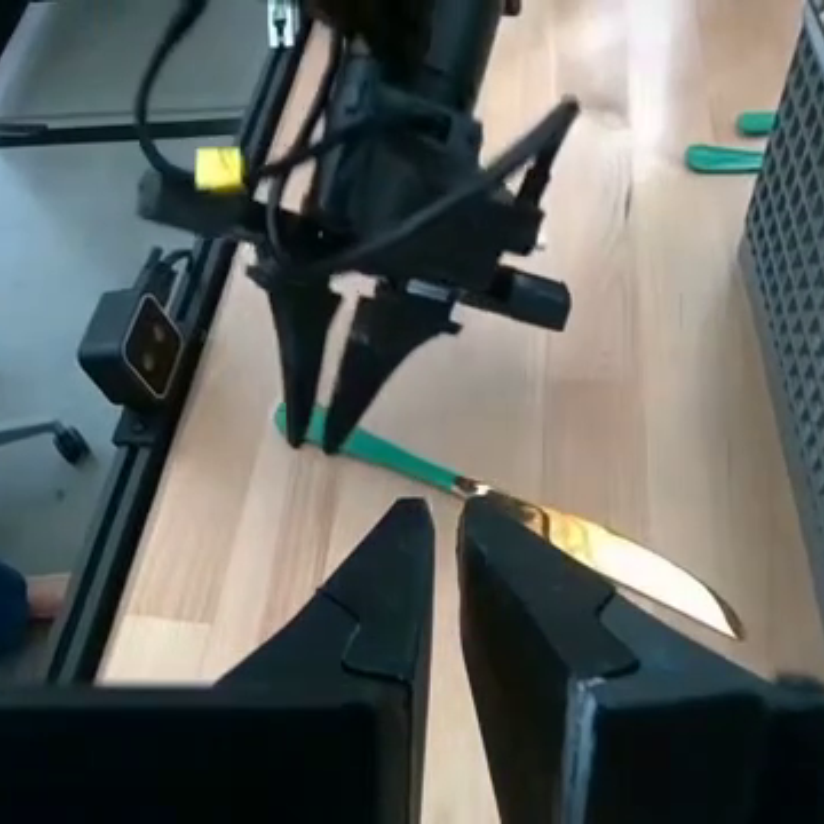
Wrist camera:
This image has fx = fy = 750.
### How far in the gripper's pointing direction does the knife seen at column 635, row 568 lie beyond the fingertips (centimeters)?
17.7 cm

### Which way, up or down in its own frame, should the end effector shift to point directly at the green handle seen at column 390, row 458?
down

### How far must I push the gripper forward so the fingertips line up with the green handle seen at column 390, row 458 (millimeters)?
235 mm

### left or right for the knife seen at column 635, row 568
right

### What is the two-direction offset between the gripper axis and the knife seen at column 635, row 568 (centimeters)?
right: 10.0 cm; down: 11.7 cm

